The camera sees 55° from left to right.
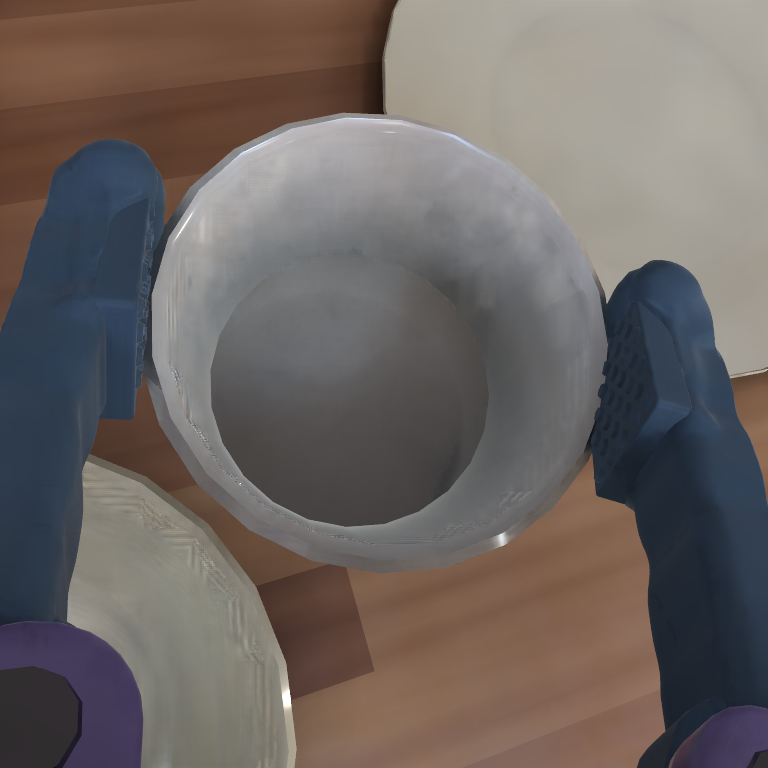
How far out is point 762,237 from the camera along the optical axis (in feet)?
1.055

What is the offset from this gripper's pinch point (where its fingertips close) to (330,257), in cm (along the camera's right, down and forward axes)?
(-1.4, -1.0, 3.9)

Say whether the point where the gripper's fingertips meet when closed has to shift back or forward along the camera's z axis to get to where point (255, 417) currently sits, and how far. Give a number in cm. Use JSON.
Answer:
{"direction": "forward", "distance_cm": 2.6}

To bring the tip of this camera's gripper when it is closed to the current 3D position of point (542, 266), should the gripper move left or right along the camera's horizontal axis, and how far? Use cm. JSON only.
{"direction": "right", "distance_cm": 3.0}

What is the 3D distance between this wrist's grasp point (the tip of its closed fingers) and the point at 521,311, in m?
0.036

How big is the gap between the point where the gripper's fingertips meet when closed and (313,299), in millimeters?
39

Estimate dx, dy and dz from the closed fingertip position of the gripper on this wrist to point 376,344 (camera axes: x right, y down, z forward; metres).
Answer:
(-0.003, 0.011, 0.035)

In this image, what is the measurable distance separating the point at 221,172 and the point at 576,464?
0.080m

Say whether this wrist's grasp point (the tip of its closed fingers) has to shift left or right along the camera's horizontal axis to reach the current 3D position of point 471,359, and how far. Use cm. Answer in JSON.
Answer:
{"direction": "right", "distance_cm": 2.0}

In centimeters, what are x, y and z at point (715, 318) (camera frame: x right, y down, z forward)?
(13.6, -2.7, 30.0)

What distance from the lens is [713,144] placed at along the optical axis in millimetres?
332

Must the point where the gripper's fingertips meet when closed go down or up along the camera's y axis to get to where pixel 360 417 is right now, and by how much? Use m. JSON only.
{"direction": "down", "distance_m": 0.027}

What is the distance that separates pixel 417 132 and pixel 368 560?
0.079 metres

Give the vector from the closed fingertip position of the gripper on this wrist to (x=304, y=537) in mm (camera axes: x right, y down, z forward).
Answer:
(-14, 44, -20)

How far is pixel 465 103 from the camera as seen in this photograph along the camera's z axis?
305 mm

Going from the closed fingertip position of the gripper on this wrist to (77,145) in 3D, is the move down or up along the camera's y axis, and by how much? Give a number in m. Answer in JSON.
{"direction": "up", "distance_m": 0.070}

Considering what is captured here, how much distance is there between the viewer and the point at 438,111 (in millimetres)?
298

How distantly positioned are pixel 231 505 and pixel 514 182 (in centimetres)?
7.9

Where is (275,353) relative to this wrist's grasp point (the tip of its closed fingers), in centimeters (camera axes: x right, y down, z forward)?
(-2.6, 1.3, 3.0)

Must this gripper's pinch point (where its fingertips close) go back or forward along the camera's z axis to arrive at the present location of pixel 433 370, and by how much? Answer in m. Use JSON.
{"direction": "forward", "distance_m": 0.036}
